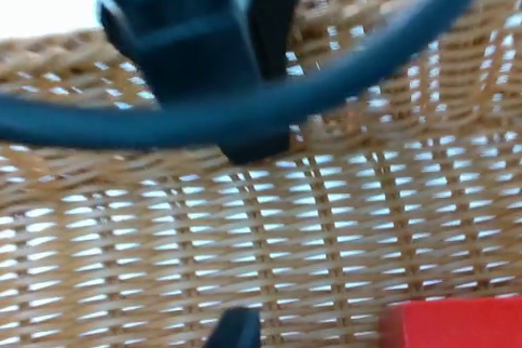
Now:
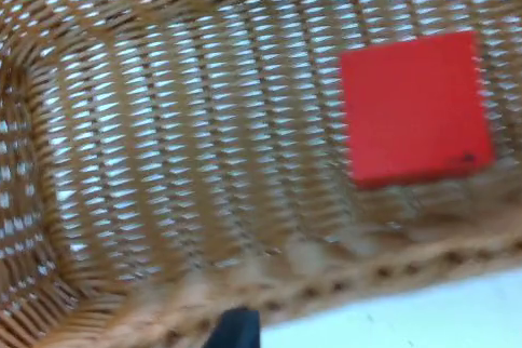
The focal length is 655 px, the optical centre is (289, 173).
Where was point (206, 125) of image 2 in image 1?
[178, 295]
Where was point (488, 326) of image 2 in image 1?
out of view
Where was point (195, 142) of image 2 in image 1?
[161, 316]
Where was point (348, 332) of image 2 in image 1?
out of view
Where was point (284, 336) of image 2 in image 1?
out of view
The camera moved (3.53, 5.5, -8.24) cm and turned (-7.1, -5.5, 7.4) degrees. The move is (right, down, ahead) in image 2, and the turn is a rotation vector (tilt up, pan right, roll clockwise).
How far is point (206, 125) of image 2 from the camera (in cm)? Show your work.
Same point in image 1: (178, 295)
Lens distortion: small
With the camera's turn undone = (178, 295) rotated by (7.1, 5.5, -7.4) degrees = (254, 221)
Disparity in y = 221 - 125 = 96 px
Pixels from centre = 221 - 173 = 48 px
Depth = (focal length · move down - pixels from centre · move ahead) / disparity = (655 · 5.5 - 48 · (-8.24)) / 96 = (3602.5 - (-395.52)) / 96 = 3998.02 / 96 = 41.6 cm
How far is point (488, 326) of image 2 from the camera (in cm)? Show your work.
Same point in image 1: out of view, so can't triangulate
Depth by eye ≈ 40.8 cm
